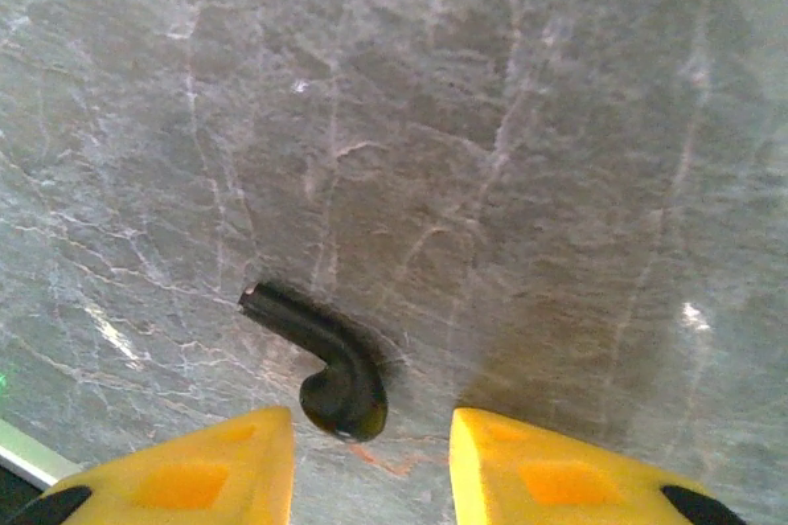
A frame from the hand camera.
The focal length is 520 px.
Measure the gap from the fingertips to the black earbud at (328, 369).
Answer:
The Euclidean distance from the gripper fingertips to the black earbud at (328, 369) is 1.6 centimeters.
